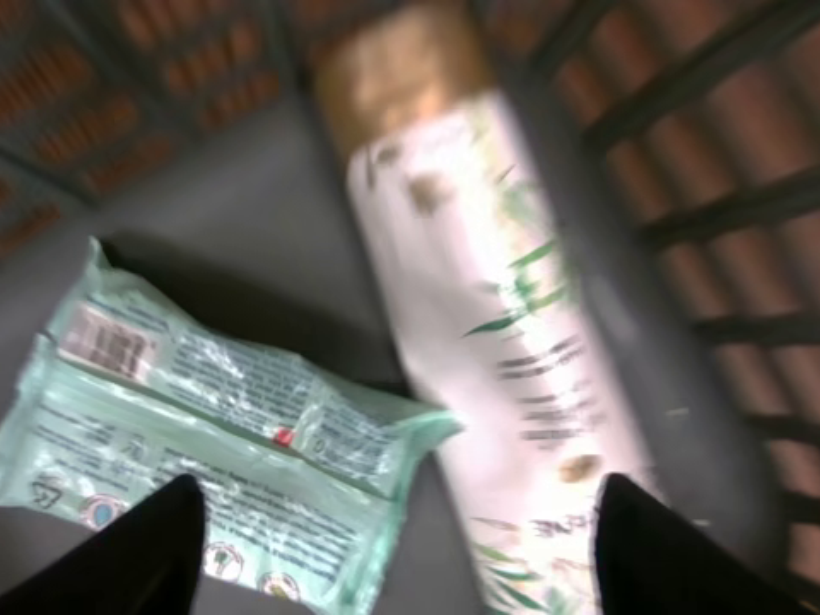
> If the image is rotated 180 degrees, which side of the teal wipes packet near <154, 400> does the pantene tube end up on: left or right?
Left
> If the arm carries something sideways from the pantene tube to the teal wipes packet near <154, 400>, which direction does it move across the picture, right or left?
Left
